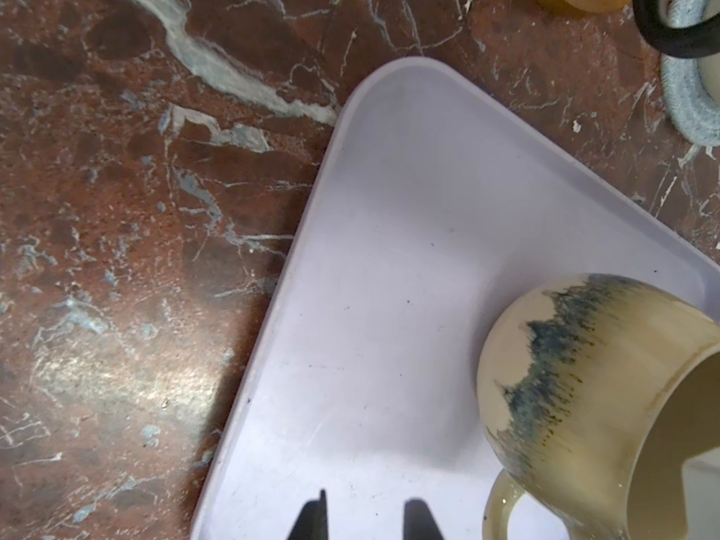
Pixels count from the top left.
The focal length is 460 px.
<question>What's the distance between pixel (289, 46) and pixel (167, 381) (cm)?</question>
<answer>12.2 centimetres</answer>
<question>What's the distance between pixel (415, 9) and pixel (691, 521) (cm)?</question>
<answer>17.8 centimetres</answer>
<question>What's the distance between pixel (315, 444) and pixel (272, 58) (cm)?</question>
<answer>14.8 centimetres</answer>
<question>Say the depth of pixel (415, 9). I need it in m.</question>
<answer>0.180 metres</answer>
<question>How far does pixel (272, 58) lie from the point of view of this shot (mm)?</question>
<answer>162 millimetres</answer>
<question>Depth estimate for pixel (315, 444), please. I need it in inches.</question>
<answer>8.0 inches</answer>
